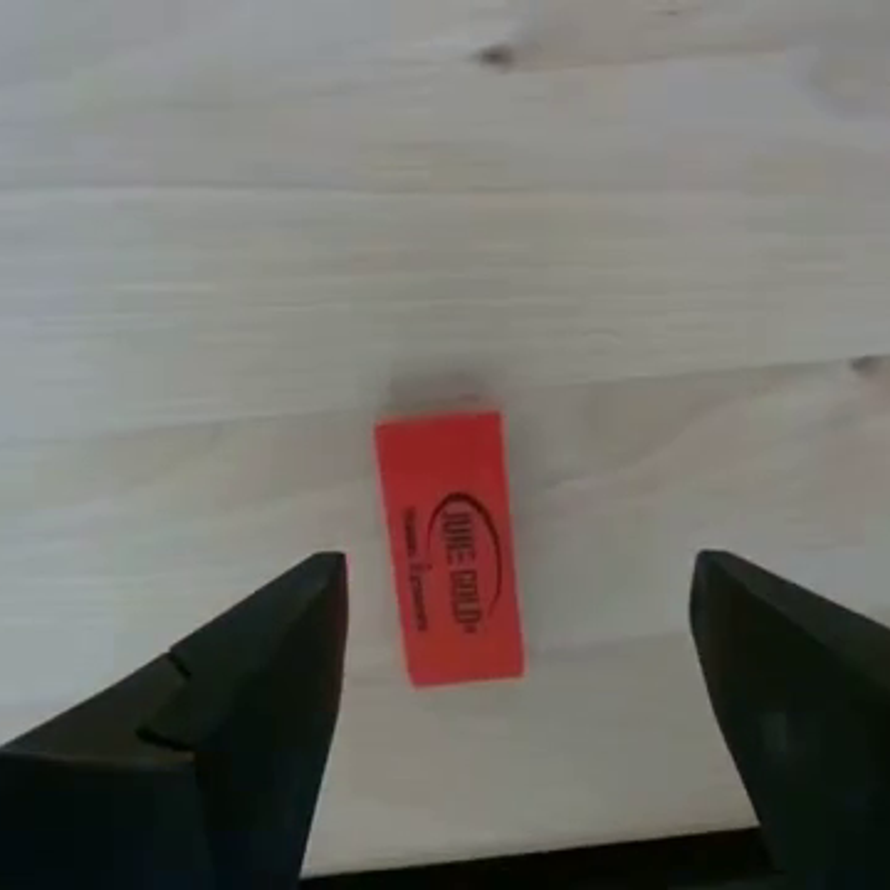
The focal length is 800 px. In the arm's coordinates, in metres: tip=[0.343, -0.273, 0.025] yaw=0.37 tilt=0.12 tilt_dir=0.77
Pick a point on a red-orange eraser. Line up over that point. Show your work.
Red-orange eraser: at (448, 545)
Spot straight below the gripper: (483, 526)
Offset right in the image ≈ -0.006 m
Offset up in the image ≈ -0.003 m
Image right, in the arm's axes = (cos(yaw), sin(yaw)) = (cos(0.37), sin(0.37)) = (0.932, 0.362)
Image up, in the arm's axes = (-sin(yaw), cos(yaw)) = (-0.362, 0.932)
Move = offset right × image right + offset up × image up = -0.006 × (0.932, 0.362) + (-0.003) × (-0.362, 0.932) = (-0.005, -0.005) m
Goal = tip + move = (0.343, -0.273) + (-0.005, -0.005) = (0.338, -0.278) m
Length of the move = √((-0.005)² + (-0.005)²) = 0.007 m
Lined up already (within 0.02 m)? 0.007 < 0.02, so yes
